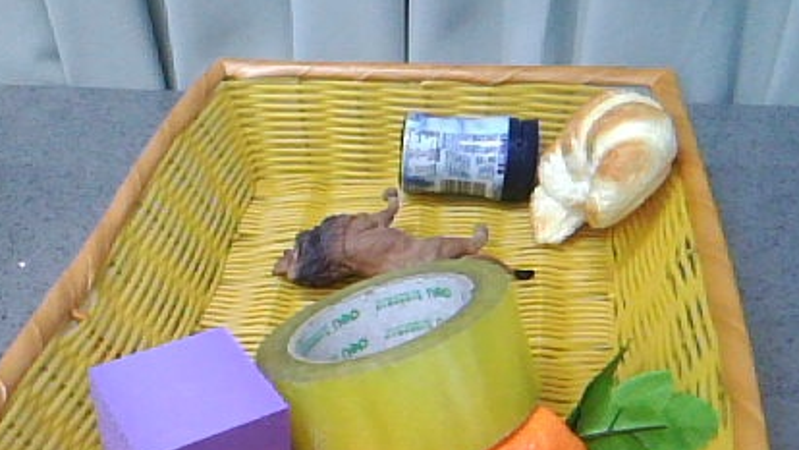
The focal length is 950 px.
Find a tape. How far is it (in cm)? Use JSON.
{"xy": [406, 371], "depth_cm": 34.1}
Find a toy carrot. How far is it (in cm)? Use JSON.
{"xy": [624, 433], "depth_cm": 38.1}
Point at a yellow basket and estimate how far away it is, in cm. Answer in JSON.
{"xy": [273, 145], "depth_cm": 60.4}
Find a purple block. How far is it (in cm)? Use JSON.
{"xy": [195, 425], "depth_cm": 33.3}
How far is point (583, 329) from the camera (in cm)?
48.1
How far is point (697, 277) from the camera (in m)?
0.41
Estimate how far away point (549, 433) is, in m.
0.36
